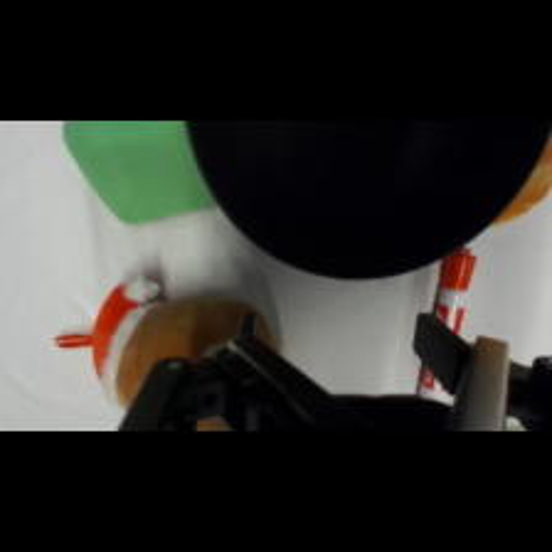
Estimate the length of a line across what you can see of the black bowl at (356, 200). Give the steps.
Actual span ~ 15.6 cm
Edges: (218, 199), (513, 199)
Span in the image = 513 - 218 = 295 px
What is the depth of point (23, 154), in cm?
20.6
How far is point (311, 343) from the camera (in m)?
0.242
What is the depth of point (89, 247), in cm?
22.1
